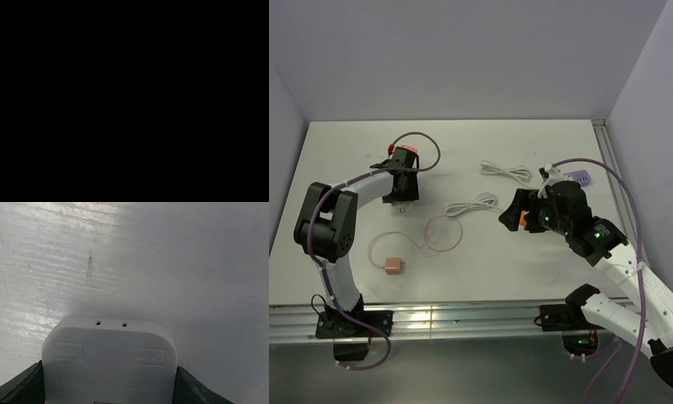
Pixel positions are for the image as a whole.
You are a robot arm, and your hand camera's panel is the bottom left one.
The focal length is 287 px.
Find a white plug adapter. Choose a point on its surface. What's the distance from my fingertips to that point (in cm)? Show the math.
Where the fingertips would meet: pixel (111, 371), depth: about 14.9 cm
White plug adapter: pixel (107, 381), depth: about 13.6 cm
Forward = object depth - fingertip depth = 13.6 - 14.9 = -1.3 cm
Right of the fingertips: about -0.1 cm
Down from the fingertips: about 0.3 cm
Total distance = sqrt(forward^2 + right^2 + down^2) = sqrt((-1.3)^2 + (-0.1)^2 + 0.3^2) = 1.3 cm
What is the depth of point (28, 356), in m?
0.156
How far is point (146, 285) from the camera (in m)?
0.138
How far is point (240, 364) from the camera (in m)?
0.148
